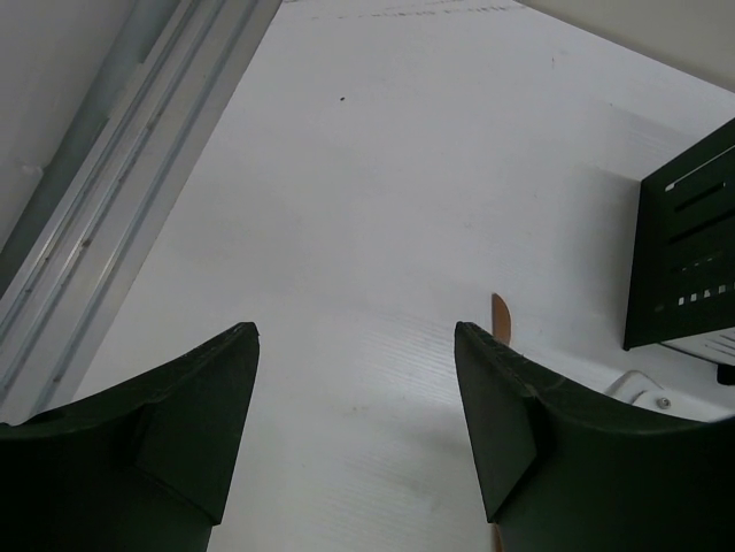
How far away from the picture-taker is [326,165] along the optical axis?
41.1 cm

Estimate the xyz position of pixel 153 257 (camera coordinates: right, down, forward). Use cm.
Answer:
(-17.6, -2.1, 36.1)

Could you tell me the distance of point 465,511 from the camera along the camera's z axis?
34.6cm

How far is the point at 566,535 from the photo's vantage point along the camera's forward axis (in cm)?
6.9

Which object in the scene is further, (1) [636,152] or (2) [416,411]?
(1) [636,152]

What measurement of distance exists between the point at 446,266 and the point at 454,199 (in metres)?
0.068

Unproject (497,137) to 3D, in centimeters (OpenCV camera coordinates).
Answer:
(12.8, -14.6, 45.2)

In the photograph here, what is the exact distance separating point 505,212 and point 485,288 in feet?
0.267

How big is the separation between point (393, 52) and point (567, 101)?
0.641 ft

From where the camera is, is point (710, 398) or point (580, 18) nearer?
point (710, 398)

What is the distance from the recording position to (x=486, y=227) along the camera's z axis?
0.420 meters

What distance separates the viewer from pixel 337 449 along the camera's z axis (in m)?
0.343

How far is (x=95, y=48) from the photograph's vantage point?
447mm

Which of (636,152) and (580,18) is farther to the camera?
(580,18)

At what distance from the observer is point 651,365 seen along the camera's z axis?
409mm

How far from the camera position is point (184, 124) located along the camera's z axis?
41.5 cm

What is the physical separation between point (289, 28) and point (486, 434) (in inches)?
18.15
